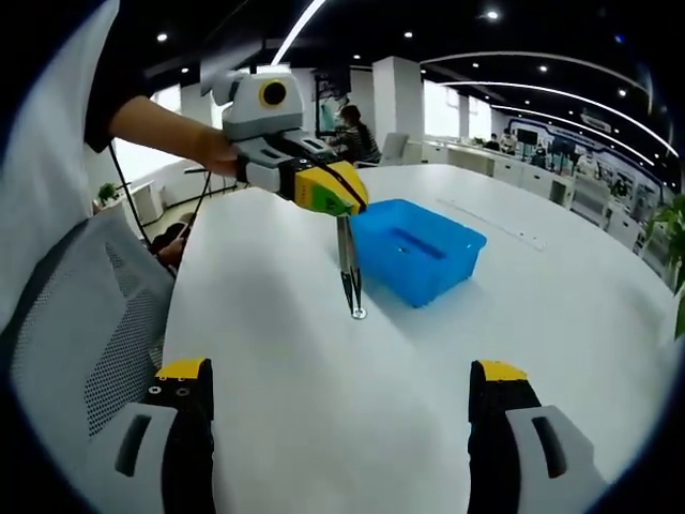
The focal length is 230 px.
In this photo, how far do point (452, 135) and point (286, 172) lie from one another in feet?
19.785

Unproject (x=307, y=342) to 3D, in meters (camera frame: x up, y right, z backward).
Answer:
(-0.070, -0.032, -0.188)

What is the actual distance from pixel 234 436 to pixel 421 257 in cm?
28.8

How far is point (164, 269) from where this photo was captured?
0.263 m

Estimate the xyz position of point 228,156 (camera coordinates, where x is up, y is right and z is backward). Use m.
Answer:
(0.109, -0.120, -0.194)

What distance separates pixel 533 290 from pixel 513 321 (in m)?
0.082

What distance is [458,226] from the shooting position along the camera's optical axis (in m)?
0.263

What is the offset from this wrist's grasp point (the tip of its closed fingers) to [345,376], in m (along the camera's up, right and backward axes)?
(-0.026, -0.003, -0.033)

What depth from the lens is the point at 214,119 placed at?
121.99 inches

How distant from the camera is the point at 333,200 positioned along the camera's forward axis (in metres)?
0.142

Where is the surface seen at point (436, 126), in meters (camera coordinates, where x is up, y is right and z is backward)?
(3.157, 2.146, -4.295)

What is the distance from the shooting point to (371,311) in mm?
218

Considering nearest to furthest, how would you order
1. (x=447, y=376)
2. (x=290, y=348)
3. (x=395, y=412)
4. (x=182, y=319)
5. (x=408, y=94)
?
(x=395, y=412) < (x=447, y=376) < (x=290, y=348) < (x=182, y=319) < (x=408, y=94)

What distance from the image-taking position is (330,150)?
0.594 ft

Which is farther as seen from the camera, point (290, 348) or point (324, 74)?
point (324, 74)

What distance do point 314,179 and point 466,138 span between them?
19.034 feet

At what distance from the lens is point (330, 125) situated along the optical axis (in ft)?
5.633

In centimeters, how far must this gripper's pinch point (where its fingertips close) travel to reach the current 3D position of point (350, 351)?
5.5

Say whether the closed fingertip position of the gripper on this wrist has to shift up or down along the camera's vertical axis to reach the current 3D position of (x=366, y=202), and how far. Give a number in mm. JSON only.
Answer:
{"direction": "up", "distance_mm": 101}

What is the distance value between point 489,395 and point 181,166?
15.893 feet

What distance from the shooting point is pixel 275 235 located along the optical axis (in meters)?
0.372

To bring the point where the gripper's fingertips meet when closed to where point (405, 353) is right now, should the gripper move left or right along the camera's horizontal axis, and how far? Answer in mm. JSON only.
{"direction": "right", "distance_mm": 47}

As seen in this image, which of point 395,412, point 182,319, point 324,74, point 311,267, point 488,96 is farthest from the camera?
point 488,96

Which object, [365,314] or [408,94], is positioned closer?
[365,314]

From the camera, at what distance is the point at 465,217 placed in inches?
16.52

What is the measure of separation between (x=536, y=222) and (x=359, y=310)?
0.534 metres

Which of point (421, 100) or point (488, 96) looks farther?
point (488, 96)
